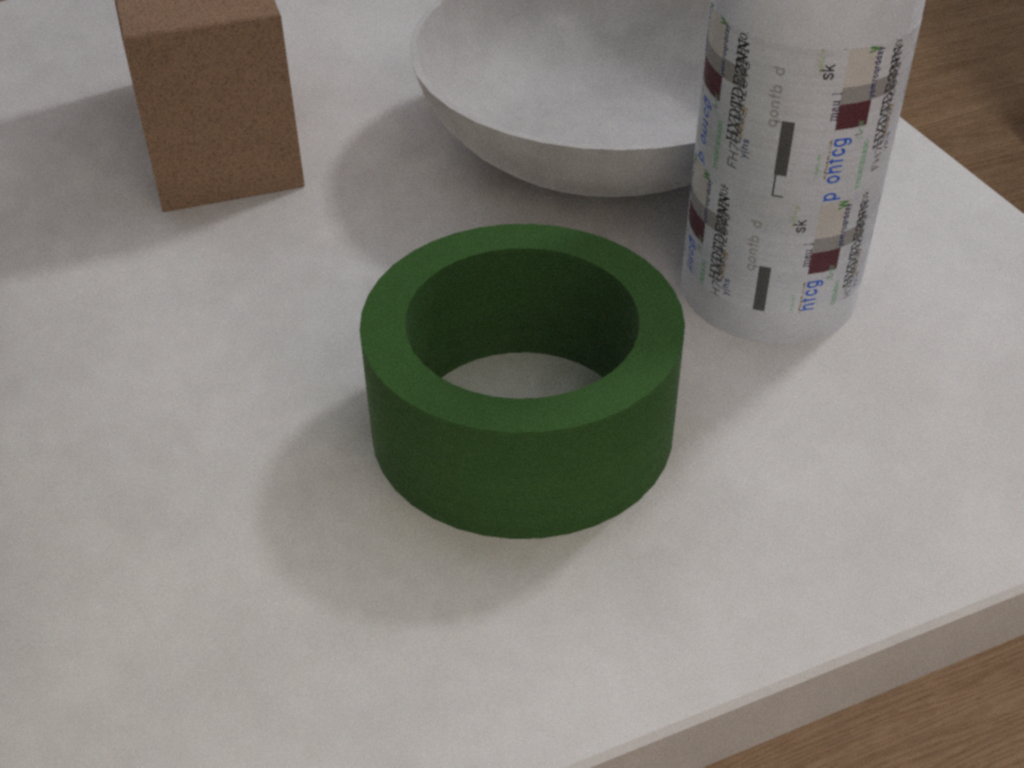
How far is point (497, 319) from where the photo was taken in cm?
46.0

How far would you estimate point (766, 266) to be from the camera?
452mm

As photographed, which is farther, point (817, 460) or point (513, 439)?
point (817, 460)

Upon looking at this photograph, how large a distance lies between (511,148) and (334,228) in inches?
3.40

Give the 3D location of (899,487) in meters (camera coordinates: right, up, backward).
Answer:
(0.128, -0.034, -0.421)

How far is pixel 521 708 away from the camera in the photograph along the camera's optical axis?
1.179 feet

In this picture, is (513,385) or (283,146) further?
(283,146)

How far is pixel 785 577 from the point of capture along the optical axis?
0.393m

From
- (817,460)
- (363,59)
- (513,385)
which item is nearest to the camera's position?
(817,460)

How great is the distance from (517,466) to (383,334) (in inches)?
2.50

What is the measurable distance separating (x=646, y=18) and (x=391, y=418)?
0.989ft

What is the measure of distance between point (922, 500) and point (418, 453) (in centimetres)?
16.6

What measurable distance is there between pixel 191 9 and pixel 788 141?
0.243 m

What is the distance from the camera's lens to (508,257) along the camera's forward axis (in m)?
0.442

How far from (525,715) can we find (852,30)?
0.228 m

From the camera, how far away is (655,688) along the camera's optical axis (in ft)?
1.194

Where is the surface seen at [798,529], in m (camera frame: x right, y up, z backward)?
(0.092, -0.047, -0.408)

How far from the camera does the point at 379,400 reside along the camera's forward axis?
0.400m

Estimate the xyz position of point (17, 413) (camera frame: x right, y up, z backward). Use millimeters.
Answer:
(-175, -10, -450)

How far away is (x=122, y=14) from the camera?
1.637 feet

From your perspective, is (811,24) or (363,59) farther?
(363,59)

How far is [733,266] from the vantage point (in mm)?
459

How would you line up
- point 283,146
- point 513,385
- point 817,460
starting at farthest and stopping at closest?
point 283,146
point 513,385
point 817,460
